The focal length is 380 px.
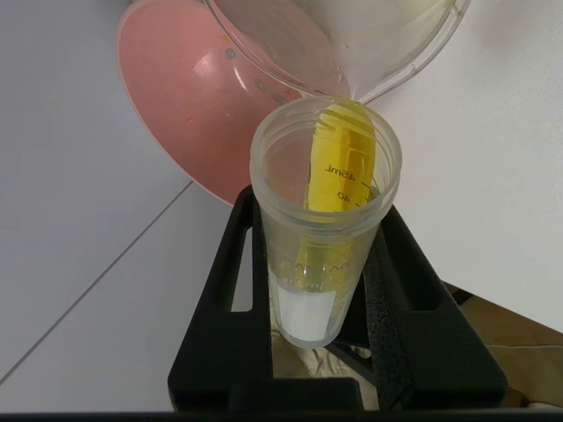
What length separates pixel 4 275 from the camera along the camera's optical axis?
28.6 centimetres

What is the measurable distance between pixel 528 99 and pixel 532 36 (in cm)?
3.3

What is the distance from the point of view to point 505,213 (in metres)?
0.249

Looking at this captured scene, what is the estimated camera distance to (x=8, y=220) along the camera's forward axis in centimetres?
27.2

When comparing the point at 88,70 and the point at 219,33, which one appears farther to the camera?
the point at 88,70

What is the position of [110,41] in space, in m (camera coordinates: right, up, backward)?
(-0.131, 0.130, -0.286)

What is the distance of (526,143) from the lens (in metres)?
0.207

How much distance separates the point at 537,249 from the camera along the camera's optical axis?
25.8cm

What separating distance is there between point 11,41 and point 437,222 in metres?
0.314

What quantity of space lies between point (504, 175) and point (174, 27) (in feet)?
0.713

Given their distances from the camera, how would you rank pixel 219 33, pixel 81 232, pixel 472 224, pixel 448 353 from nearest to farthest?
1. pixel 448 353
2. pixel 219 33
3. pixel 472 224
4. pixel 81 232

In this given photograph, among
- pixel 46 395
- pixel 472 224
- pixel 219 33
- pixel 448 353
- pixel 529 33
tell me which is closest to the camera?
pixel 448 353

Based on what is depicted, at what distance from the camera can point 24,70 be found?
24.2 centimetres

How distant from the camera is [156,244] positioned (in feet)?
1.409

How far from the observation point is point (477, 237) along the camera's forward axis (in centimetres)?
27.9

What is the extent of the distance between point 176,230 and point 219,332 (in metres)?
0.392

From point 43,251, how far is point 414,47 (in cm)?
31.0

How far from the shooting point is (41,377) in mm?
358

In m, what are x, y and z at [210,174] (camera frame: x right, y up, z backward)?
(-0.053, 0.027, -0.281)

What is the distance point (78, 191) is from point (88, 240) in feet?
0.170

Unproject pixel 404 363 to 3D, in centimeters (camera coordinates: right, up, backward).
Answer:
(2.2, -2.7, -6.8)

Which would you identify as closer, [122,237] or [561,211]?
[561,211]

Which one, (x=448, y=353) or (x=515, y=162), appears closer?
(x=448, y=353)
